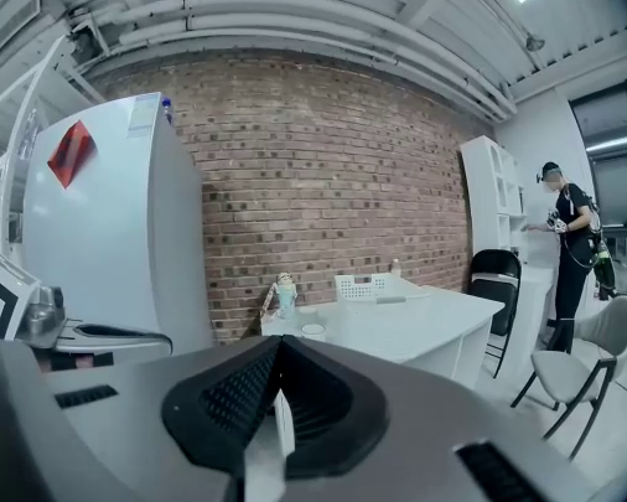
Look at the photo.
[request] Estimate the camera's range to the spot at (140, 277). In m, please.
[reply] 0.304 m.
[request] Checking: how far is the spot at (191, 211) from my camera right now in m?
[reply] 0.647 m.
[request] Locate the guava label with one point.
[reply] The camera can't see the guava label from here.
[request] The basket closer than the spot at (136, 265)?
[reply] No.
